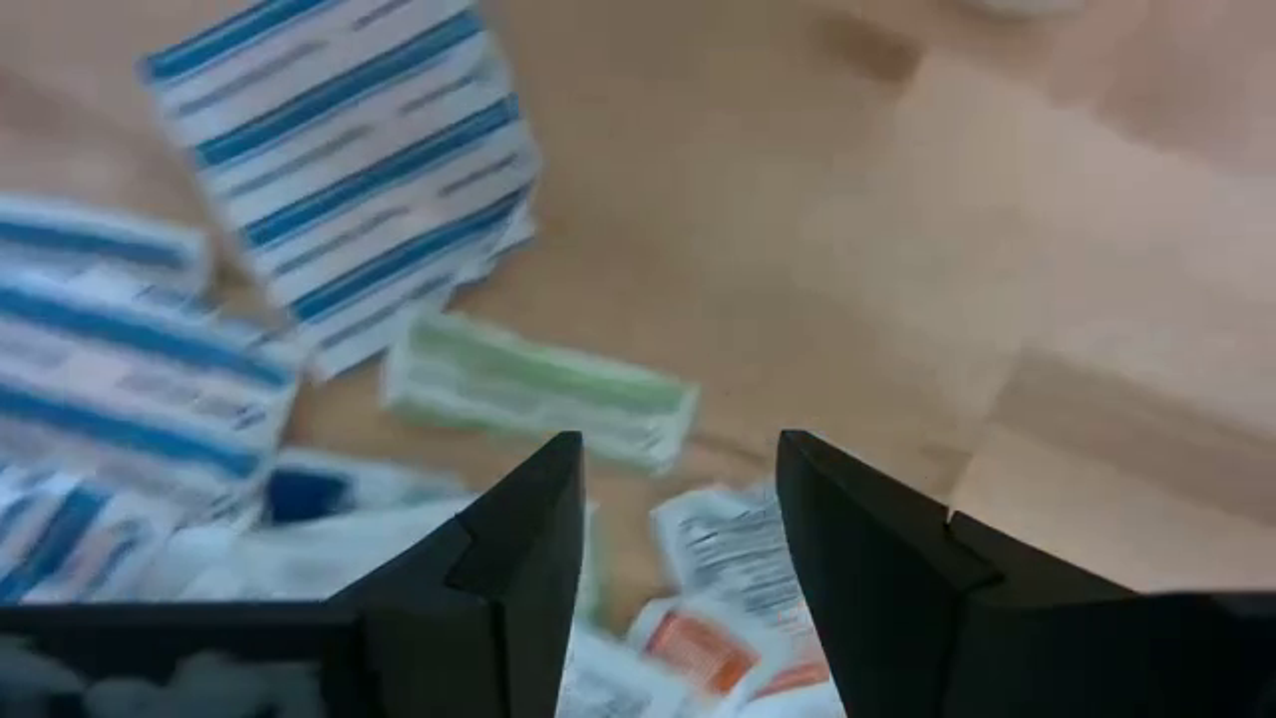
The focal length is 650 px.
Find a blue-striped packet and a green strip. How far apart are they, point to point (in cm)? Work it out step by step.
Blue-striped packet: at (351, 162), depth ~ 12.4 cm
Green strip: at (543, 381), depth ~ 13.4 cm
Gap in the image plane ~ 5.5 cm
Depth gap = 13.4 - 12.4 = 1.0 cm
Total distance = sqrt(gap in the image plane**2 + depth gap**2) = sqrt(5.5**2 + 1.0**2) = 5.6 cm
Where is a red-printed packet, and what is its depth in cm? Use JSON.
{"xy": [696, 639], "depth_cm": 14.3}
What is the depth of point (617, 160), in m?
0.127
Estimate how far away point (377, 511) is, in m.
0.131
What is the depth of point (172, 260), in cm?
12.5
